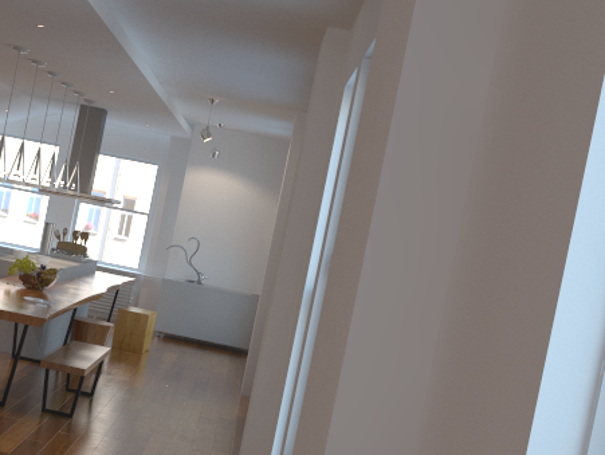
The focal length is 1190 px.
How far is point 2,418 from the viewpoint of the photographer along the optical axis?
25.4 ft

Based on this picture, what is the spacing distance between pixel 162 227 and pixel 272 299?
919 centimetres

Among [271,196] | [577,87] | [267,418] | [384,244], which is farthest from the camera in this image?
[271,196]

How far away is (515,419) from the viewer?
1204 mm

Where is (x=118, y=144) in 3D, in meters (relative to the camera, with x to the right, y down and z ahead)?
(-2.42, -1.10, 15.57)

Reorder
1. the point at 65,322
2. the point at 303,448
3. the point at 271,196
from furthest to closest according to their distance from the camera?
the point at 271,196 > the point at 65,322 > the point at 303,448

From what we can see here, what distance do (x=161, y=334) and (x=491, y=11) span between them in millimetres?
13455

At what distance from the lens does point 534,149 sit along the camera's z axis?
1.37 m

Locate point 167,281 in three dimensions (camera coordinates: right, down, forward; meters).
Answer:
(-1.67, 0.66, 14.63)

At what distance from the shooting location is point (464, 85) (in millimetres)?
1755

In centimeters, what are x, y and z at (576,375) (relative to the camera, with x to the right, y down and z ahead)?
(25, 14, 114)

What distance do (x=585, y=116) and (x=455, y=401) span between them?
1.58 ft

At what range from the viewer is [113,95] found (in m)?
11.1

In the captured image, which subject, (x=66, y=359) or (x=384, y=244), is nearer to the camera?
(x=384, y=244)

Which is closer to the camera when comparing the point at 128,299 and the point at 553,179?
the point at 553,179

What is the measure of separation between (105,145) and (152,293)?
205cm

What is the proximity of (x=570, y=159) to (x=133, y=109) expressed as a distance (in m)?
11.3

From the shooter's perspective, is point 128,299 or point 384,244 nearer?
point 384,244

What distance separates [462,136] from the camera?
176 centimetres

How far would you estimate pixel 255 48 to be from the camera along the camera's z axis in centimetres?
774

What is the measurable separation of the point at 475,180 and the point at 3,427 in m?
6.28

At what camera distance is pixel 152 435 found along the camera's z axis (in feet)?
27.1

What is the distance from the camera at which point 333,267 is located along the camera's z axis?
2.34 m
